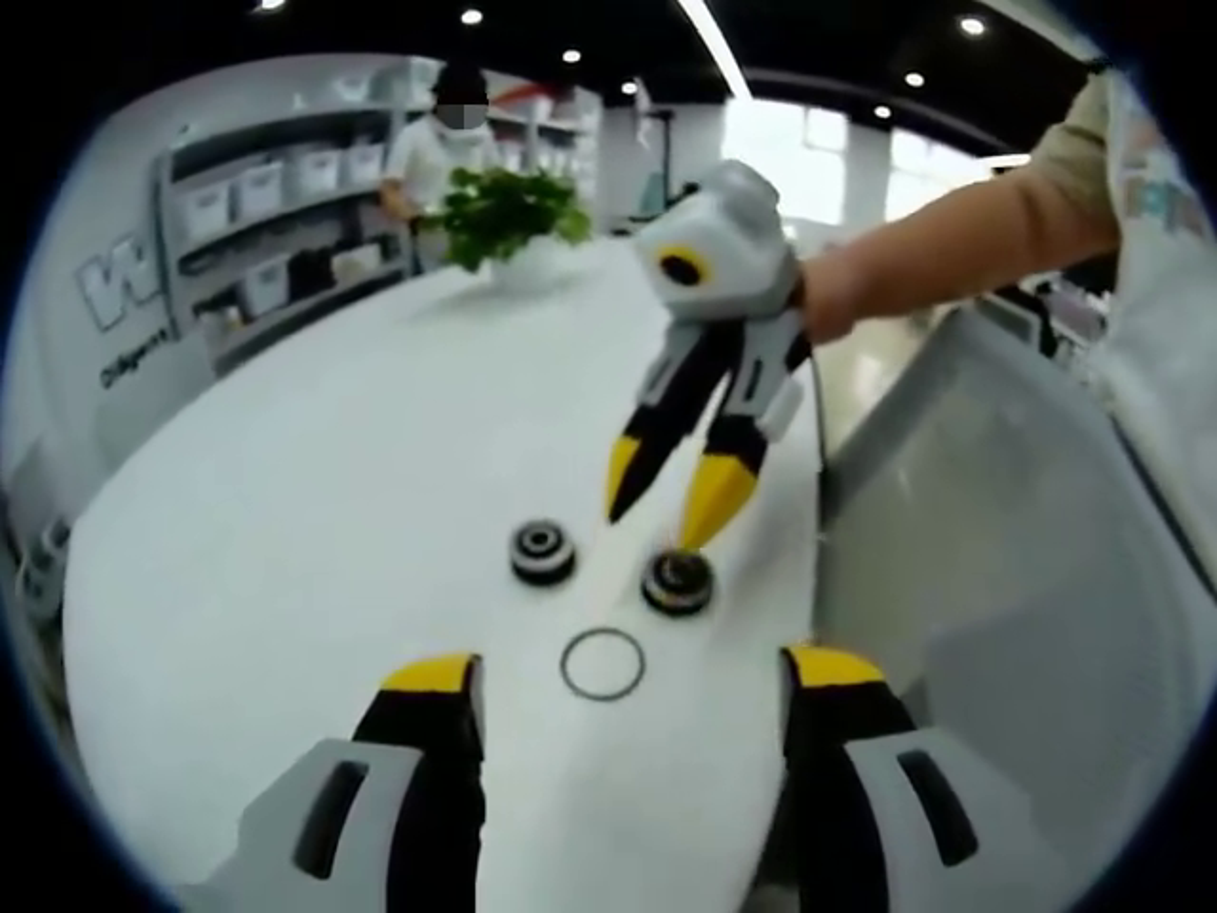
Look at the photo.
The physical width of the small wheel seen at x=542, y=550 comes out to 4.0 centimetres.
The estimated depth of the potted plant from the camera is 65.9 centimetres.
